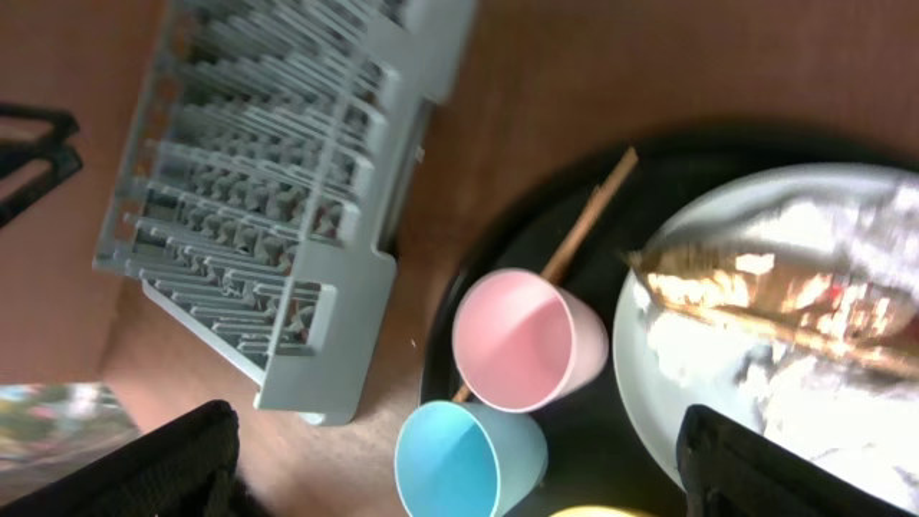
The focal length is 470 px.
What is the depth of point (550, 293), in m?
0.293
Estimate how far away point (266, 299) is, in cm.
54.4
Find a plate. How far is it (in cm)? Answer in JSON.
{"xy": [658, 399], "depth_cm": 27.9}
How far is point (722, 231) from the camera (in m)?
0.268
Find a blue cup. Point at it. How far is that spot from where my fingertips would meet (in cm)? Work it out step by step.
Where the fingertips would meet: at (454, 428), depth ≈ 9.5 cm
Blue cup: at (470, 447), depth ≈ 32.0 cm
Forward = object depth - fingertip depth = 32.0 - 9.5 = 22.5 cm
Right of the fingertips ≈ 1.0 cm
Down from the fingertips ≈ 9.6 cm
Straight-line distance = sqrt(forward^2 + right^2 + down^2) = sqrt(22.5^2 + 1.0^2 + 9.6^2) = 24.5 cm
